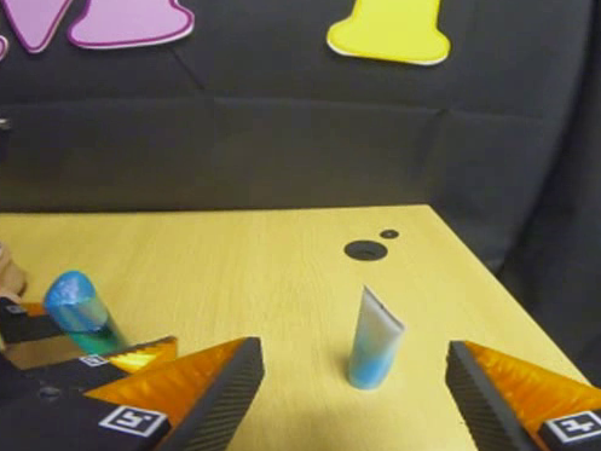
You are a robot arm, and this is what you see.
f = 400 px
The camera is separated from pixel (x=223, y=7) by 39 centimetres.
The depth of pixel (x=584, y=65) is 50 centimetres.
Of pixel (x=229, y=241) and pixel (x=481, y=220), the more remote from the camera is pixel (x=481, y=220).
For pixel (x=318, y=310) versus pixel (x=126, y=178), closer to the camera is pixel (x=318, y=310).
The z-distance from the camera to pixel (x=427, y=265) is 49 centimetres.
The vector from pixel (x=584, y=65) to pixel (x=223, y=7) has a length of 62 centimetres.
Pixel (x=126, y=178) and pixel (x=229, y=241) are 19 centimetres apart.
